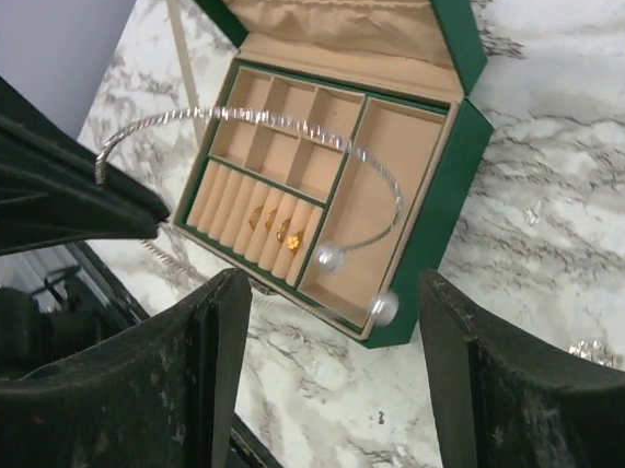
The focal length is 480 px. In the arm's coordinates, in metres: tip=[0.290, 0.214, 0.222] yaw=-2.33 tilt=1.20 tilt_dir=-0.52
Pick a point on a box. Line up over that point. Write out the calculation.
Box: at (347, 23)
Spot straight below the gripper: (505, 309)
Error right in the picture ≈ -0.059 m
Error up in the picture ≈ 0.183 m
Picture right, in the arm's axes = (cos(yaw), sin(yaw)) = (cos(-2.33), sin(-2.33)) = (-0.688, -0.725)
Picture up, in the arm's axes = (-sin(yaw), cos(yaw)) = (0.725, -0.688)
Move = error right × picture right + error up × picture up = -0.059 × (-0.688, -0.725) + 0.183 × (0.725, -0.688) = (0.173, -0.083) m
Target = tip + move = (0.290, 0.214) + (0.173, -0.083) = (0.463, 0.131) m
Length of the move = √(0.173² + (-0.083)²) = 0.192 m
Lined up before moving (within 0.02 m)? 0.192 ≥ 0.02, so no
